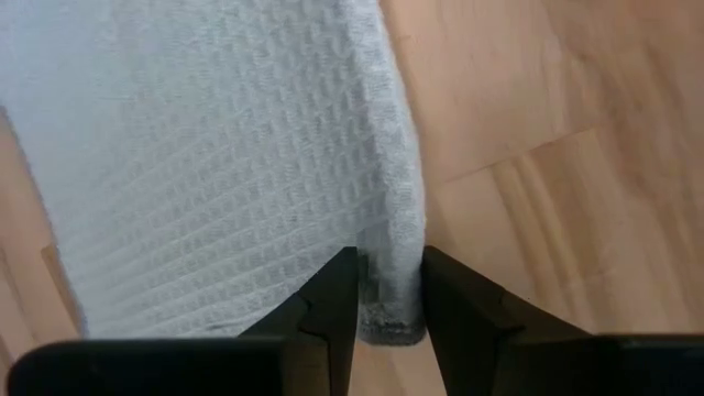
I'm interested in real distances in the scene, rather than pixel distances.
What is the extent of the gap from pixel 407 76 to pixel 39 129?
18.4 cm

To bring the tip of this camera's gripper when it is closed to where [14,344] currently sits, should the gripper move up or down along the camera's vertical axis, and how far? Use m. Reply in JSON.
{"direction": "down", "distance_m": 0.073}

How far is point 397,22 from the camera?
10.2 centimetres

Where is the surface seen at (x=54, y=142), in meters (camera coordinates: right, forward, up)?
(-0.147, 0.170, 0.028)

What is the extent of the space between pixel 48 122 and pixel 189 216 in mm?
93

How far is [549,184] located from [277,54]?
0.092 m

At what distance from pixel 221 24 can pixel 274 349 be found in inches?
4.84

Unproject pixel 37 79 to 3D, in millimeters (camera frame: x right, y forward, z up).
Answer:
(-151, 165, 56)

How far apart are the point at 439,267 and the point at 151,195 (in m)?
0.128

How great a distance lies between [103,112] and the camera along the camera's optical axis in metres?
0.153

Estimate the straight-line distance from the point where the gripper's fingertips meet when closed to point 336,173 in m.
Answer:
0.033

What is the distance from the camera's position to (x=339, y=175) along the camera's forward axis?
0.115m

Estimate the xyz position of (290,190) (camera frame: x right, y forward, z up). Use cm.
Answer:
(-2.4, 12.4, 0.3)

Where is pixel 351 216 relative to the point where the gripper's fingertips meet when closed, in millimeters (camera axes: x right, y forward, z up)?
(-13, 5, 13)

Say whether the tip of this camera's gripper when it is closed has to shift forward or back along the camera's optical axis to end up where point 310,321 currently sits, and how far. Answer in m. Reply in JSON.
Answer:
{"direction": "back", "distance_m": 0.047}

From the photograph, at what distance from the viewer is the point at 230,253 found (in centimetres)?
14.0

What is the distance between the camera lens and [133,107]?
0.146 m

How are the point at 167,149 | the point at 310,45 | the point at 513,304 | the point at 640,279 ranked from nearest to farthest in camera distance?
the point at 513,304 → the point at 640,279 → the point at 310,45 → the point at 167,149

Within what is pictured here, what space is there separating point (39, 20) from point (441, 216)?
19.3 centimetres

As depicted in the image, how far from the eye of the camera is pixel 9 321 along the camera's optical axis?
223 mm

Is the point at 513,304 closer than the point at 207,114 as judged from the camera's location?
Yes

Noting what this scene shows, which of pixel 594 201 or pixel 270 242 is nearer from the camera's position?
pixel 594 201

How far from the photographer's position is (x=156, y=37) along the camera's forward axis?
135mm

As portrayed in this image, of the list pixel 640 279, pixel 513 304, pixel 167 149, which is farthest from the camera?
pixel 167 149

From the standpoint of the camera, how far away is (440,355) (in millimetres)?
86

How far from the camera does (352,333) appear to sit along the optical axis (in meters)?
0.086
